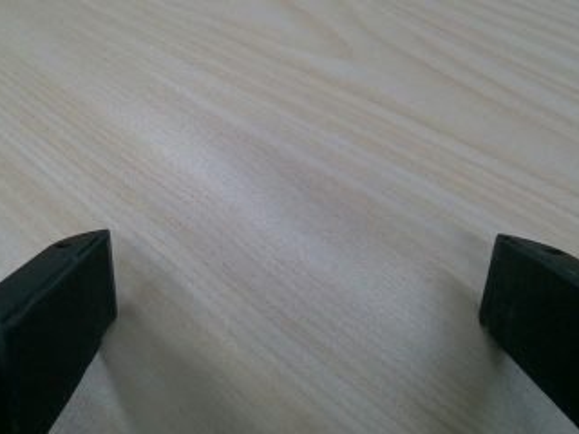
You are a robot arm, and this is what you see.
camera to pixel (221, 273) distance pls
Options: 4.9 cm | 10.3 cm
10.3 cm
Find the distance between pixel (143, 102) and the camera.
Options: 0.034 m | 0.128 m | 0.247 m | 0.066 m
0.128 m
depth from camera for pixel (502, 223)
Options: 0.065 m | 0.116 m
0.116 m
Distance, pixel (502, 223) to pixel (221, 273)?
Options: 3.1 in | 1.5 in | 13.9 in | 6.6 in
3.1 in
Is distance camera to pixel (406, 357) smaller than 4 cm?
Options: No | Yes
No
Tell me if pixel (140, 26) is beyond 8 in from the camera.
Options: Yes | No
No
